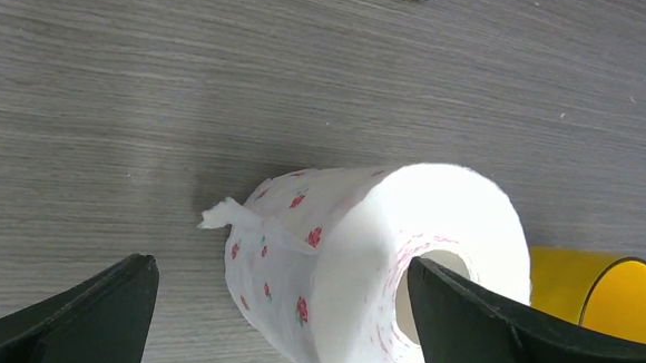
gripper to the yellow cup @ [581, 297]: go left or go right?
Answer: For the yellow cup @ [581, 297], it's right.
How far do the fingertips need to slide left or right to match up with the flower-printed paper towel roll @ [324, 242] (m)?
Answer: Approximately 0.015 meters right.
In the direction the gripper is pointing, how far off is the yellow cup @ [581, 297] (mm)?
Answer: About 44 millimeters.
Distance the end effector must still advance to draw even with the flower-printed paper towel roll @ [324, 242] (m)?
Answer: The flower-printed paper towel roll @ [324, 242] is 0.009 meters ahead.
